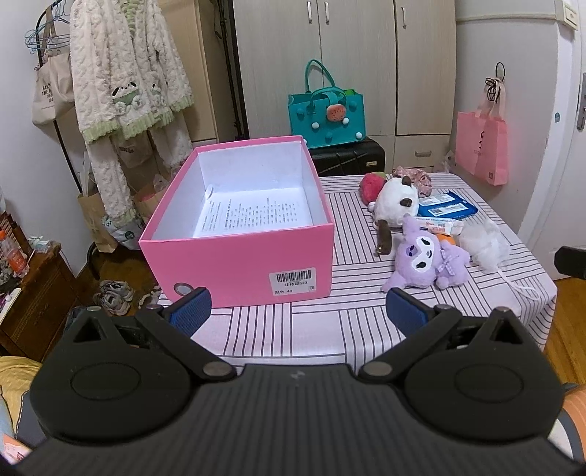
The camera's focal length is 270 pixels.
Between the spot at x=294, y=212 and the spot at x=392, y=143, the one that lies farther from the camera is the spot at x=392, y=143.
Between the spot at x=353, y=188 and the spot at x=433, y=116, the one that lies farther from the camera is the spot at x=433, y=116.
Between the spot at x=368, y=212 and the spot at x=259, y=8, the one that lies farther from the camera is the spot at x=259, y=8.
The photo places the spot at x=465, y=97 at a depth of 102 centimeters.
